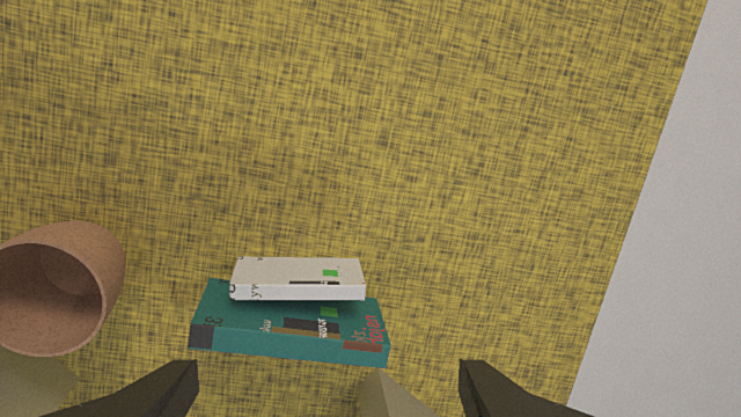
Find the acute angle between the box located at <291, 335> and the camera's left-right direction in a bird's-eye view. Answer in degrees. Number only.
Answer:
11
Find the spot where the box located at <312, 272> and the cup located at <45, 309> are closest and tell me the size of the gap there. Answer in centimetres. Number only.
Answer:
5.6
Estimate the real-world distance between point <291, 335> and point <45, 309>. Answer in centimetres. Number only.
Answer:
13.6
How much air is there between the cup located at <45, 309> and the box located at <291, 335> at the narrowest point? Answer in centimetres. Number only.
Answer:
4.0
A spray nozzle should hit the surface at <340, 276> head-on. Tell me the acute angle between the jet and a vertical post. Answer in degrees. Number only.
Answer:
90
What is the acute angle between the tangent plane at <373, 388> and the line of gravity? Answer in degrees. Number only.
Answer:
0
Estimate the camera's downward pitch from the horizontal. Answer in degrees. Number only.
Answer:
72
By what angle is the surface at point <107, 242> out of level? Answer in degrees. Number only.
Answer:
80
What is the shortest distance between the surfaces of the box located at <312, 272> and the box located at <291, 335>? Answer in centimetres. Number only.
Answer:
0.6
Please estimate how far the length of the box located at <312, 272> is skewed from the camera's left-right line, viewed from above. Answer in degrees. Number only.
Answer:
4
